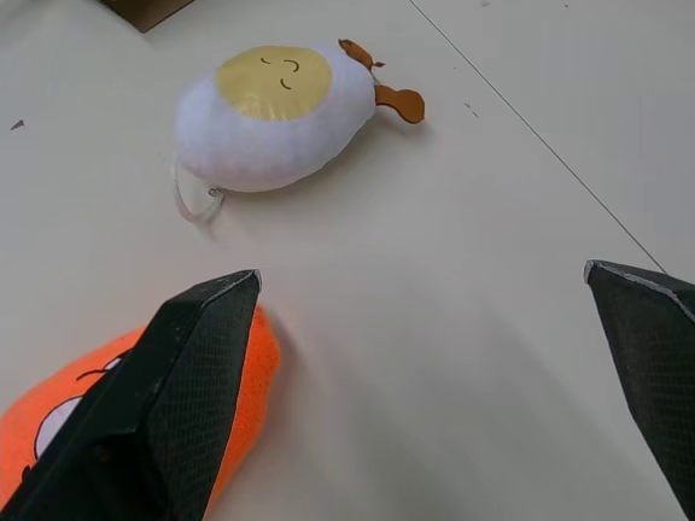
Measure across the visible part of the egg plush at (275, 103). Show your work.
Real size: about 6.3 cm
Edges: (249, 50), (310, 174)
Size in the image = sqrt((310 - 249)^2 + (174 - 50)^2) = 138 px
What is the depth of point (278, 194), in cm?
22.7
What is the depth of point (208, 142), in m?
0.191
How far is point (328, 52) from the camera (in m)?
0.219
